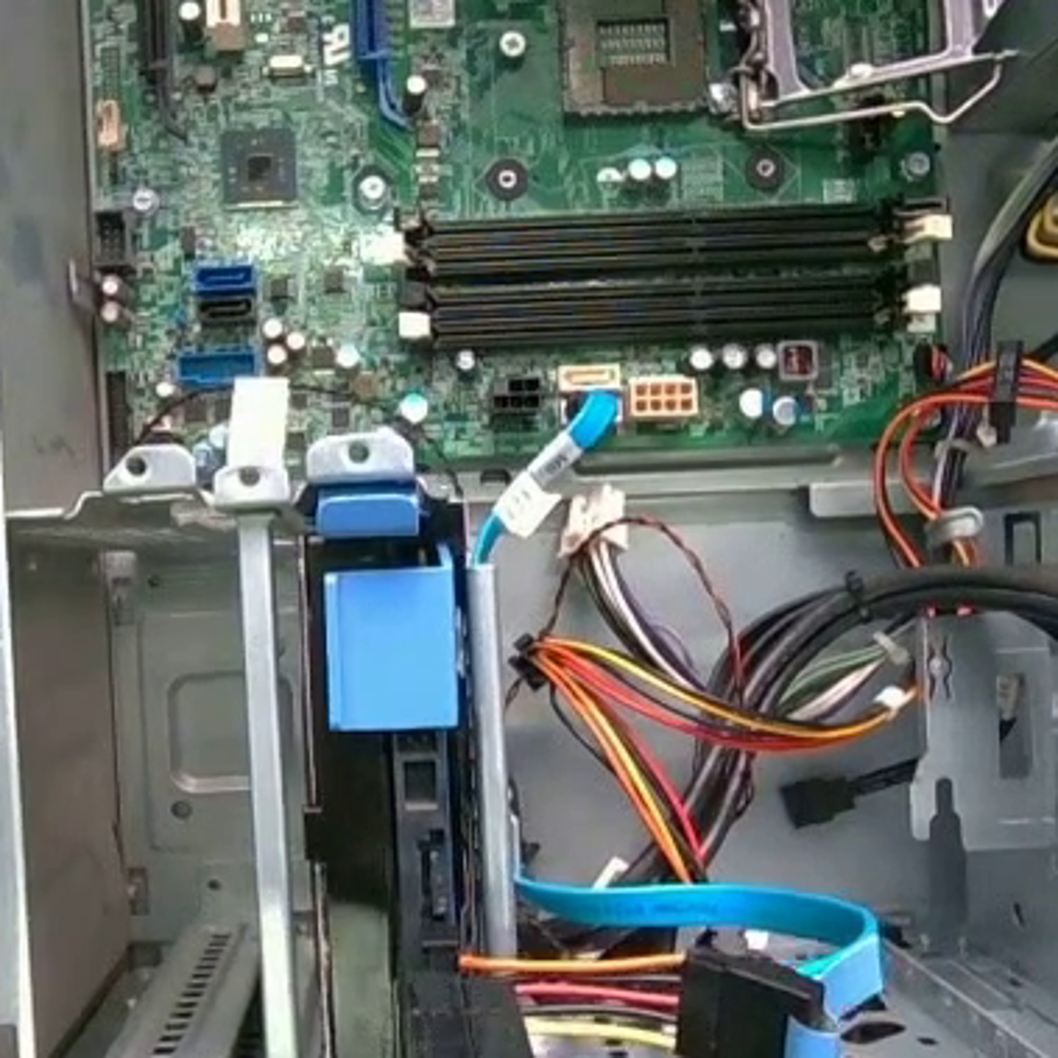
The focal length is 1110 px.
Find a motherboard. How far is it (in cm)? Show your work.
Pixel: (434, 168)
Endpoints: (96, 187), (933, 187)
Size in the image = 933 - 96 = 837 px
Physical size ≈ 24.1 cm
Distance = focal length · physical size / size in the image = 1110 · 24.1 / 837 = 32.0 cm
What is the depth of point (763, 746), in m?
0.258
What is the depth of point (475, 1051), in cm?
13.3
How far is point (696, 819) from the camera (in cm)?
26.5
